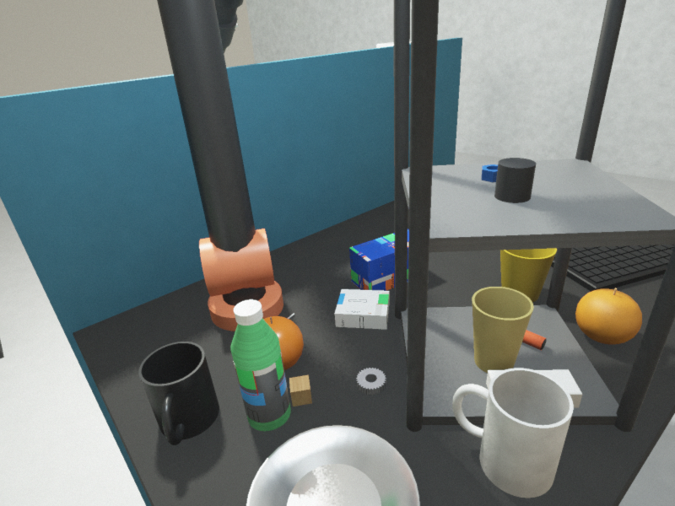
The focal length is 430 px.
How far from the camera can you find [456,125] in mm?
1227

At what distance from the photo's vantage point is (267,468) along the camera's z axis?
461 mm

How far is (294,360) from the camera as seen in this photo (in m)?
0.593

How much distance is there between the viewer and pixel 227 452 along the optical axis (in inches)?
19.83

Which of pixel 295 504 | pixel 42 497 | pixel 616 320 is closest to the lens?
pixel 295 504

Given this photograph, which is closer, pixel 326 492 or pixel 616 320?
pixel 326 492

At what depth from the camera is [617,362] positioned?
0.587 m

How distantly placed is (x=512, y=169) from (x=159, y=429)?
0.519 m

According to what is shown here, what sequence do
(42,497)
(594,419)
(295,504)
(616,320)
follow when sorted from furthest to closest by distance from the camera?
(42,497) > (616,320) > (594,419) > (295,504)

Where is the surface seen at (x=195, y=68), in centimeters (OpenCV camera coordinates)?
(-18.9, -24.5, 56.8)

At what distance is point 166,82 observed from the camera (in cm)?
69.7

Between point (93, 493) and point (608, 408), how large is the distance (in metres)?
1.391

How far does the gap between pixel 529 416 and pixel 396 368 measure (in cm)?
18.5

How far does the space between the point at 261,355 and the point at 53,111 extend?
1.555 feet

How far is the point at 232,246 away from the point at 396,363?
0.995 ft

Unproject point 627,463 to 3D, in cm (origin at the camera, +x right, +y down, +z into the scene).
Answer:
(31.1, 22.6, 45.8)

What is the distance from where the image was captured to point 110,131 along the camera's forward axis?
0.669m

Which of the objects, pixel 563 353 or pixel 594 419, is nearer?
pixel 594 419

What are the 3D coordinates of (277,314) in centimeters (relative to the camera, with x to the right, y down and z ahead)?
(-10.2, 10.5, 72.5)

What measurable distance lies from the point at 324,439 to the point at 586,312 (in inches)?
15.97

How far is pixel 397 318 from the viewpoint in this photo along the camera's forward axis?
27.74 inches

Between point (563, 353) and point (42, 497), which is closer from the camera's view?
point (563, 353)

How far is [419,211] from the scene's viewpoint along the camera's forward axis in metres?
0.375
